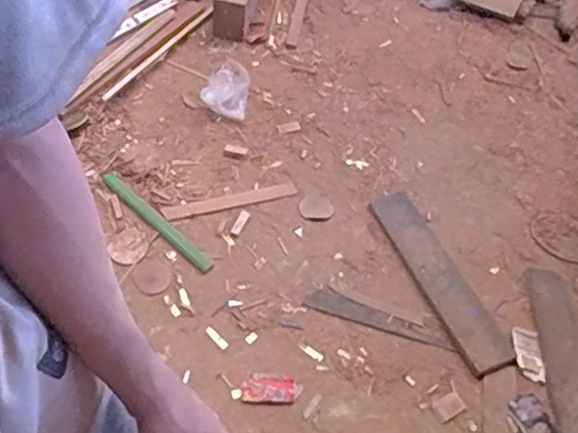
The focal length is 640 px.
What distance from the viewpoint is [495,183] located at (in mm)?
1905

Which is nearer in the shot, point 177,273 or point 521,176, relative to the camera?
point 177,273

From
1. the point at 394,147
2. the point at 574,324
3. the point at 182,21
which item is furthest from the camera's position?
the point at 182,21

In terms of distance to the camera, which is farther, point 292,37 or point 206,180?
point 292,37

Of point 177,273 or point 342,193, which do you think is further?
point 342,193

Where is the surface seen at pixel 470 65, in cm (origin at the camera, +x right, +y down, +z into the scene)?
(66.2, -55.4, 230.0)

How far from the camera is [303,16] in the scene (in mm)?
2297

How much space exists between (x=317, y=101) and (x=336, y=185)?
0.364m

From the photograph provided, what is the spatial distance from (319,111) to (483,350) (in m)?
0.894

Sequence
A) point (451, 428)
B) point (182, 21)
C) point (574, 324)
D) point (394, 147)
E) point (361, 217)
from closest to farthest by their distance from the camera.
1. point (451, 428)
2. point (574, 324)
3. point (361, 217)
4. point (394, 147)
5. point (182, 21)

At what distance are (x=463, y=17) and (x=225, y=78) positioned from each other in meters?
0.990

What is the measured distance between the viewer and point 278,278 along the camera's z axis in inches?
63.25

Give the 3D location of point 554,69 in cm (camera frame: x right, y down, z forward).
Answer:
(94.2, -52.5, 225.1)

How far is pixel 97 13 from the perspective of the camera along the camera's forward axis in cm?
34.2

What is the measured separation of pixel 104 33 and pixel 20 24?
0.244ft

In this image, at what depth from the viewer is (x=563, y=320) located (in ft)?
5.204

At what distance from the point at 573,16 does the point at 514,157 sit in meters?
1.021

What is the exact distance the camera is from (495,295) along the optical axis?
166.4 cm

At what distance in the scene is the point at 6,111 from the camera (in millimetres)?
313

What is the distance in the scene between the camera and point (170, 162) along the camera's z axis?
179.3 cm

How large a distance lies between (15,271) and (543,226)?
1.665 m

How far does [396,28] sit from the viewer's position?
91.71 inches

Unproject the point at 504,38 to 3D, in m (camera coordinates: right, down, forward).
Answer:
(0.816, -0.674, 2.384)
